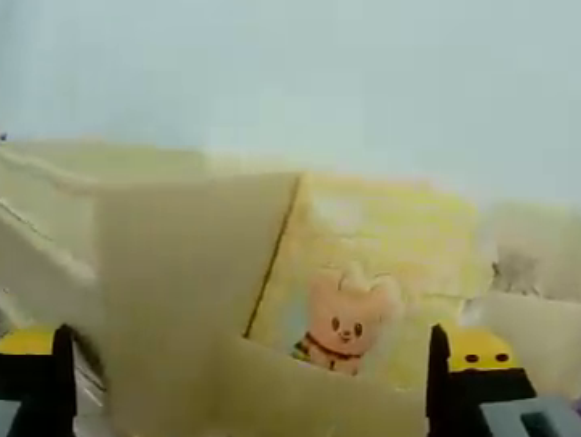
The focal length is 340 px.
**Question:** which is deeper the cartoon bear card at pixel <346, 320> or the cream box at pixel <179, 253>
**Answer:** cartoon bear card

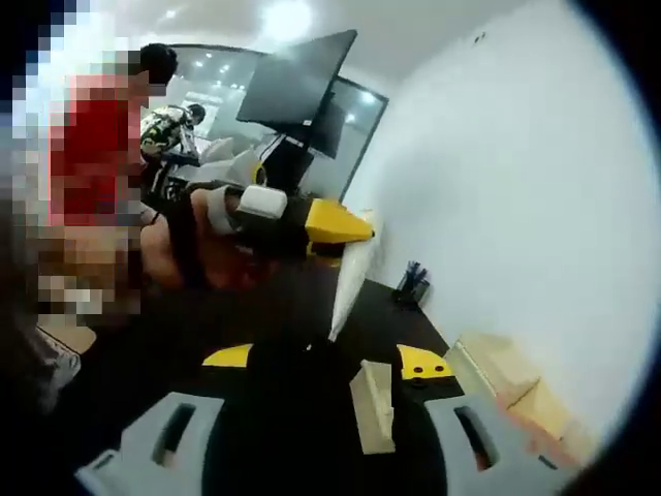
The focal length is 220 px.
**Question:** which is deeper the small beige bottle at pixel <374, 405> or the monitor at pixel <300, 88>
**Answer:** monitor

